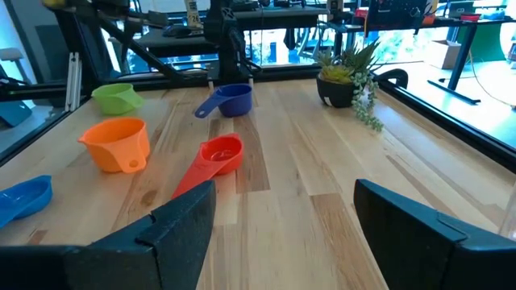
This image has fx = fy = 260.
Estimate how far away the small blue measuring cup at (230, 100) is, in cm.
51.4
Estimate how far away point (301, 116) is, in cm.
52.0
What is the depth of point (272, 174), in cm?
36.1
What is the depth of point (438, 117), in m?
0.471
